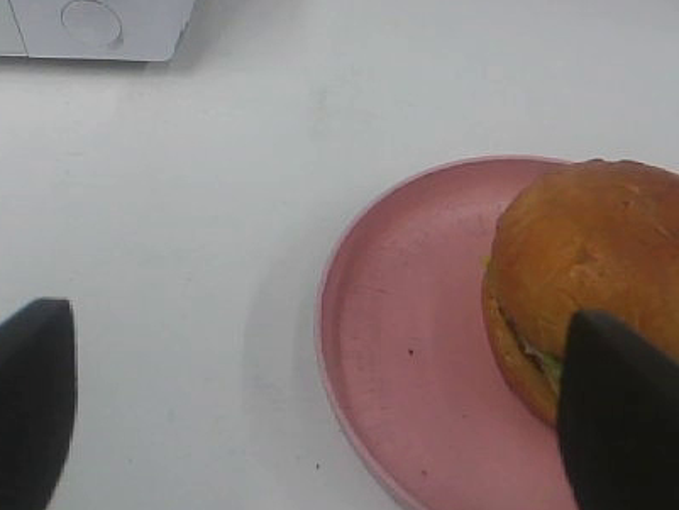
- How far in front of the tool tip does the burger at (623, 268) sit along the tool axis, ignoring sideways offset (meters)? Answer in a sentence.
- Only counting the approach direction, the burger at (623, 268) is forward of the fingertip plane by 0.18 m.
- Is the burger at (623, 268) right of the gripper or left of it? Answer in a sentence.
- Relative to the end effector, the burger at (623, 268) falls on the right.
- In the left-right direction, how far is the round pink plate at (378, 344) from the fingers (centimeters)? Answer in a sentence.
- The left/right displacement of the round pink plate at (378, 344) relative to the tool tip is 3 cm right.
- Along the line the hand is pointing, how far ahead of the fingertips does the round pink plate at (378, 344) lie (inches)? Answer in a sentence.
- Measured along the approach axis, the fingertips are short of the round pink plate at (378, 344) by 10 in.
